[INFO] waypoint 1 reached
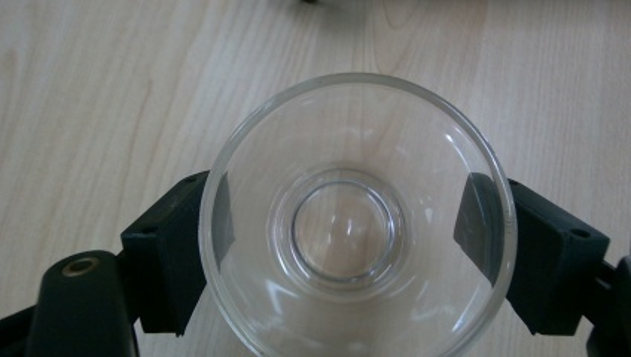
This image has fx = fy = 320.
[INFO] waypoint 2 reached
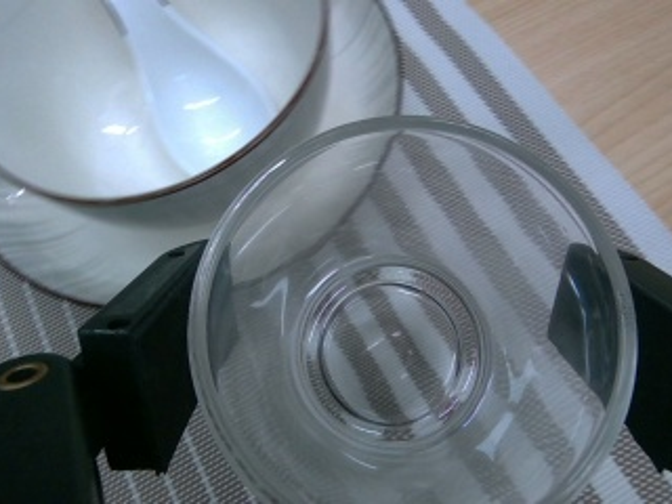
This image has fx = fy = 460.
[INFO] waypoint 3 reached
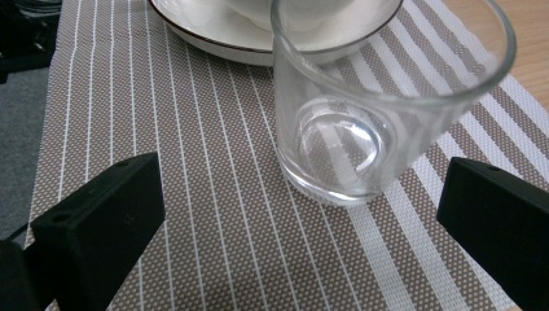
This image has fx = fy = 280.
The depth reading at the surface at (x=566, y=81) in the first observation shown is 165 mm.
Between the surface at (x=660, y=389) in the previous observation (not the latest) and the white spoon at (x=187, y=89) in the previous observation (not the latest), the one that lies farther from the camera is the white spoon at (x=187, y=89) in the previous observation (not the latest).
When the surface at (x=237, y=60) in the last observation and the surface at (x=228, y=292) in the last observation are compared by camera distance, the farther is the surface at (x=237, y=60) in the last observation.
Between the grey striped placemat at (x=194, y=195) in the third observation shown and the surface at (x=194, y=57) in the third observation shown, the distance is 103 mm.
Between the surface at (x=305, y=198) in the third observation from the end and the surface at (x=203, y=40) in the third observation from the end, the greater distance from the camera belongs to the surface at (x=203, y=40) in the third observation from the end.
